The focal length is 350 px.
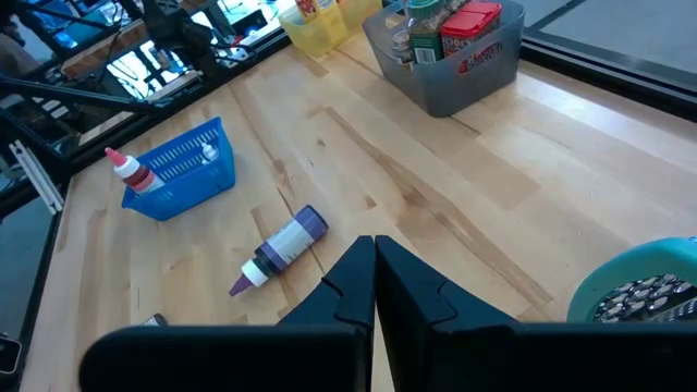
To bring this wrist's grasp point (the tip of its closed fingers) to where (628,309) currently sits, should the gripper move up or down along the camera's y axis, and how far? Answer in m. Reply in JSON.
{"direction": "down", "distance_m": 0.038}

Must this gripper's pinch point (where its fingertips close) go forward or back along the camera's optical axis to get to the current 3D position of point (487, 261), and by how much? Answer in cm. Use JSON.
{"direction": "forward", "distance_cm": 19.4}

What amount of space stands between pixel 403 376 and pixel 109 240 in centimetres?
58.4

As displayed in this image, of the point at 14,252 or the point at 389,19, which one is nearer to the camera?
the point at 389,19

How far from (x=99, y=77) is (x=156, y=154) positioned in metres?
1.42

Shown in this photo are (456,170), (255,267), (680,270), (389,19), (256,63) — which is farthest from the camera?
(256,63)

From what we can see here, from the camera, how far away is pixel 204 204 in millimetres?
498

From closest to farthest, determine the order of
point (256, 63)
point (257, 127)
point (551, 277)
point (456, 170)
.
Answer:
point (551, 277) < point (456, 170) < point (257, 127) < point (256, 63)

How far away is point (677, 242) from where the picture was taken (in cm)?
13.1

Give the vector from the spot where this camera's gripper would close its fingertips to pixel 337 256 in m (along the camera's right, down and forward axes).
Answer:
(-0.023, 0.043, 0.253)

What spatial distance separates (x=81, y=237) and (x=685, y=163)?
769 mm

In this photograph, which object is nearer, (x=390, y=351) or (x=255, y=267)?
(x=390, y=351)

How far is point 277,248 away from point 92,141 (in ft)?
2.14

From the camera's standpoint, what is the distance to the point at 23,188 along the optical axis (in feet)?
2.30

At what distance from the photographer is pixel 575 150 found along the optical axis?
1.125ft

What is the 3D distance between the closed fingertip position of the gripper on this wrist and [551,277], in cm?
23.0

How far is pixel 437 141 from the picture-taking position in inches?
16.47

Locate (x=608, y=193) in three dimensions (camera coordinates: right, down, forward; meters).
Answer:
(0.226, -0.003, 0.304)

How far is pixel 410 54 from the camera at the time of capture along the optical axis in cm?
47.7

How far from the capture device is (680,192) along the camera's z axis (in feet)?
0.93

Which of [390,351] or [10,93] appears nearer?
[390,351]

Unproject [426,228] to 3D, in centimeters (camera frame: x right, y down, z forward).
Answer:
(7.6, 3.1, 34.6)

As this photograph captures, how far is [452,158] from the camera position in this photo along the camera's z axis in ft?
1.29

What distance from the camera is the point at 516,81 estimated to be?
43.7cm

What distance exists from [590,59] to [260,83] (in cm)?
54.0

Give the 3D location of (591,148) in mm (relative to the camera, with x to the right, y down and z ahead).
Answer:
(236, -46, 339)

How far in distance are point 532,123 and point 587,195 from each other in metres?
0.11
